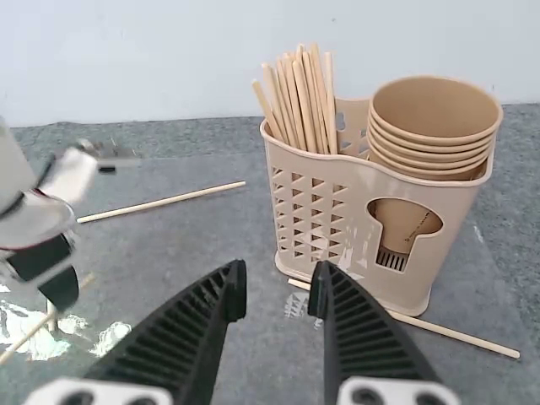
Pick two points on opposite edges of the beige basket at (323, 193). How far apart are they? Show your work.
Actual size ~ 13.6 cm
Edges: (267, 163), (454, 239)
Size in the image = sqrt((454 - 267)**2 + (239 - 163)**2) = 202 px
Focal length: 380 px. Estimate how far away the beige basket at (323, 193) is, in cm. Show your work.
Distance from the camera = focal length * actual size / size in the image = 380 * 13.6 / 202 = 25.6 cm
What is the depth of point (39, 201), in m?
0.23
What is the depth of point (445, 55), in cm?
49.0
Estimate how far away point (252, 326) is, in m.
0.33
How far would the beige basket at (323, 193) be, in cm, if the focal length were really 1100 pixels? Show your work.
Distance from the camera = focal length * actual size / size in the image = 1100 * 13.6 / 202 = 74.1 cm
